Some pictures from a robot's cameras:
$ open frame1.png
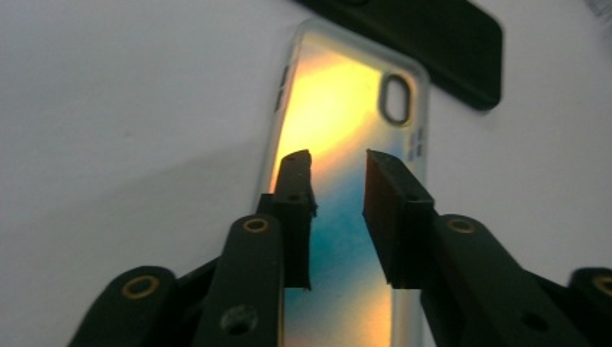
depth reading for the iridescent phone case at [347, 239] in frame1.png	5.2 in.
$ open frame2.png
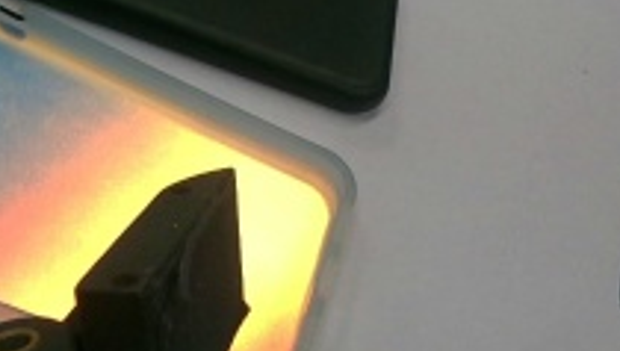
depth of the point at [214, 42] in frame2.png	7.3 in.
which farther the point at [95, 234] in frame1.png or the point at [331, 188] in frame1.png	The point at [331, 188] in frame1.png.
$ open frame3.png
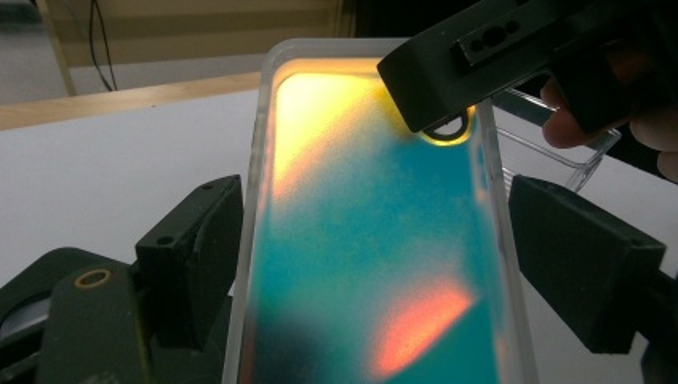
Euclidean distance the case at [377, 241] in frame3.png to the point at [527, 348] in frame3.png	1.6 in.
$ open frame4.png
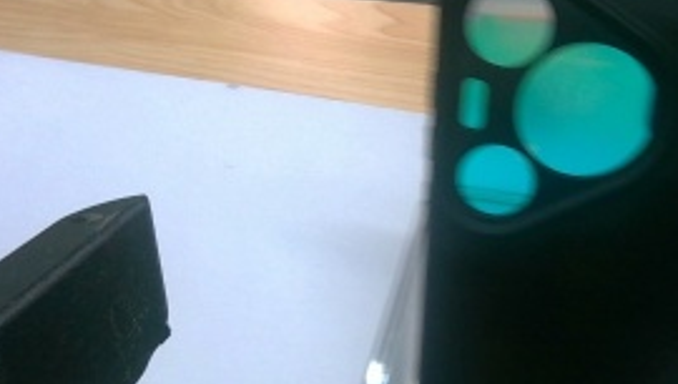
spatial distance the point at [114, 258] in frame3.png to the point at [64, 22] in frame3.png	46.1 in.
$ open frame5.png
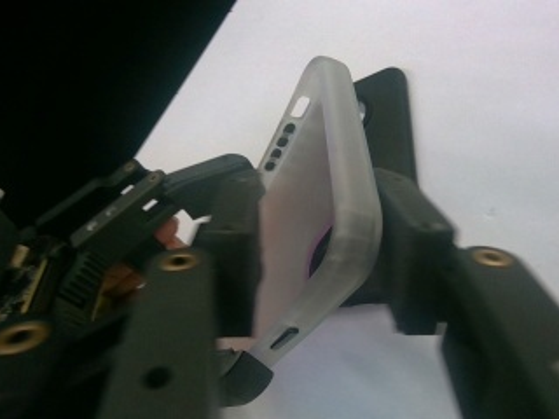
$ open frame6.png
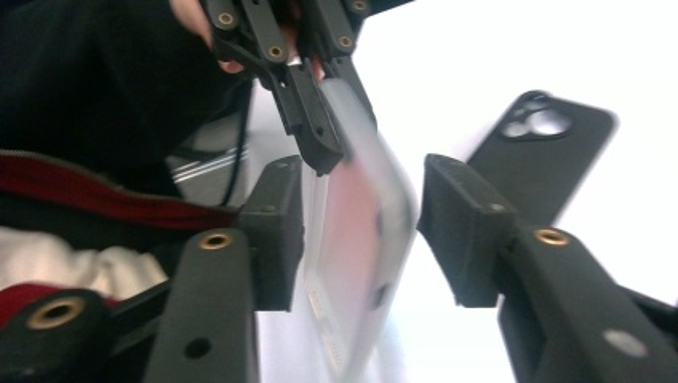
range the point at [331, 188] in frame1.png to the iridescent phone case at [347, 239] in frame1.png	0.9 in.
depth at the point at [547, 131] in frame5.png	7.7 in.
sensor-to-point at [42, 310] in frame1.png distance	3.5 in.
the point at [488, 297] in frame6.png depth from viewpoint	3.3 in.
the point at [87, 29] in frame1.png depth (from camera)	4.6 in.
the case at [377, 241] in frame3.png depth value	3.4 in.
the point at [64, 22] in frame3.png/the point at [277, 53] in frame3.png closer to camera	The point at [277, 53] in frame3.png.
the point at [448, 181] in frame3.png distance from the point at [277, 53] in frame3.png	2.4 in.
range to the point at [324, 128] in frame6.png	5.1 in.
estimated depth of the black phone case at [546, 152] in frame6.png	10.4 in.
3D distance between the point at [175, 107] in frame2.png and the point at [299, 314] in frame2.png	2.6 in.
